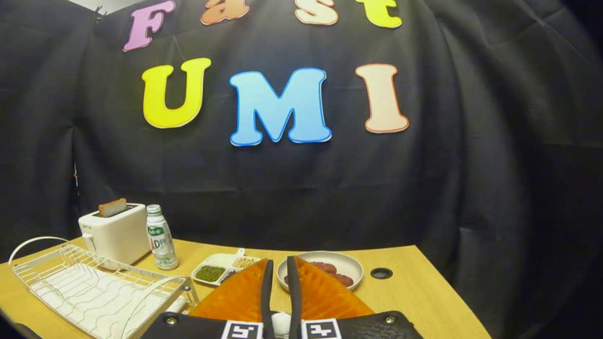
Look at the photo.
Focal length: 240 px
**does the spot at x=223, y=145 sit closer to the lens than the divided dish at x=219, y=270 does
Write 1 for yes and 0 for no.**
0

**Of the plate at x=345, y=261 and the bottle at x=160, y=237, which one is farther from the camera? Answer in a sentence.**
Seen from the camera, of the bottle at x=160, y=237 and the plate at x=345, y=261 the further one is the plate.

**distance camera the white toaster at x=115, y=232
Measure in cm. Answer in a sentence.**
The distance from the camera to the white toaster at x=115, y=232 is 42.4 centimeters.

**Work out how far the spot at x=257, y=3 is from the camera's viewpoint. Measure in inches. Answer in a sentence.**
From the viewpoint of this photo, the spot at x=257, y=3 is 28.1 inches away.

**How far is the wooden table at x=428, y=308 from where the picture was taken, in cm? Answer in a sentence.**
The wooden table at x=428, y=308 is at a depth of 33.1 centimeters.

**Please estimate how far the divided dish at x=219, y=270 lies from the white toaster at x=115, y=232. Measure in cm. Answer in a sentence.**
The straight-line distance between the divided dish at x=219, y=270 and the white toaster at x=115, y=232 is 28.8 centimeters.

